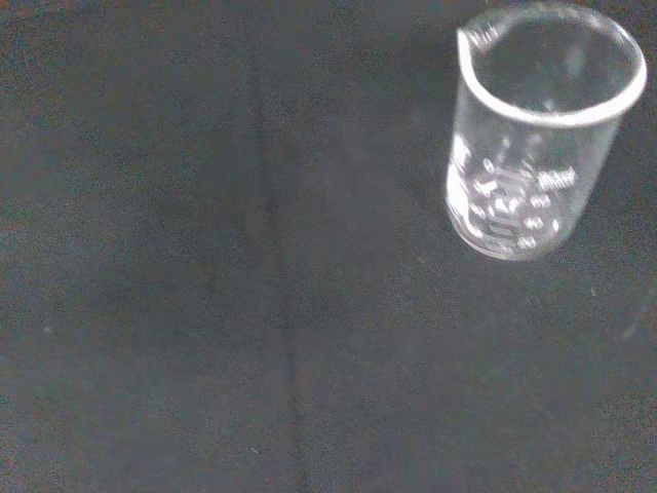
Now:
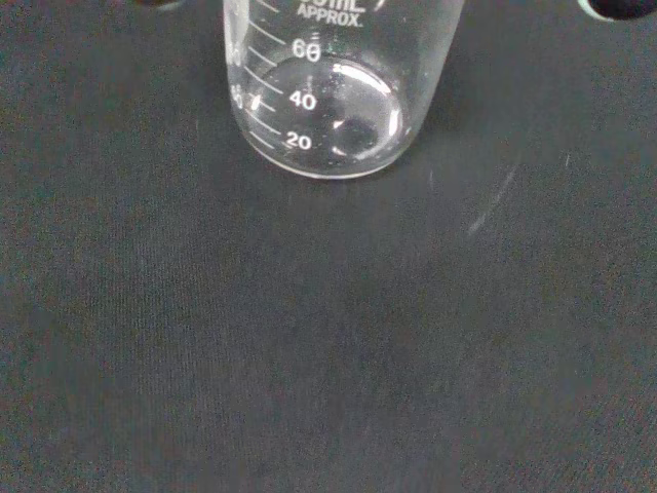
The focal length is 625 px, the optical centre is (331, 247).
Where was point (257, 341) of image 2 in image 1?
[484, 423]
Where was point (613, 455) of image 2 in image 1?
out of view
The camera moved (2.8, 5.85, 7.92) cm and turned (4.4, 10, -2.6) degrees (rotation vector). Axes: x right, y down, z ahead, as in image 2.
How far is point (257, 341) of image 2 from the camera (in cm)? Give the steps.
Match in image 1: (484, 423)
Lens distortion: small
With the camera's turn undone = (484, 423) rotated by (-4.4, -10, 2.6) degrees = (365, 475)
Shift in y = 475 - 341 = 134 px
Pixels from centre = 475 - 247 = 228 px
Depth = (focal length * move down - pixels from centre * move ahead) / shift = (625 * 5.85 - 228 * 7.92) / 134 = (3656.25 - 1805.76) / 134 = 1850.49 / 134 = 13.8 cm
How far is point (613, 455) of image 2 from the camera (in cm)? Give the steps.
Match in image 1: out of view, so can't triangulate
Estimated depth: about 12.9 cm
